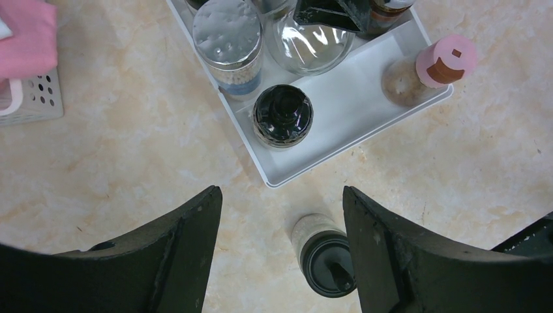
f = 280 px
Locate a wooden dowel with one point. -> This photo doesn't show any wooden dowel.
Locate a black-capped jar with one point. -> (329, 261)
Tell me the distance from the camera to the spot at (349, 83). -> About 15.3 in
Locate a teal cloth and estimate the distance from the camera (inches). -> No teal cloth in view, so I can't say.
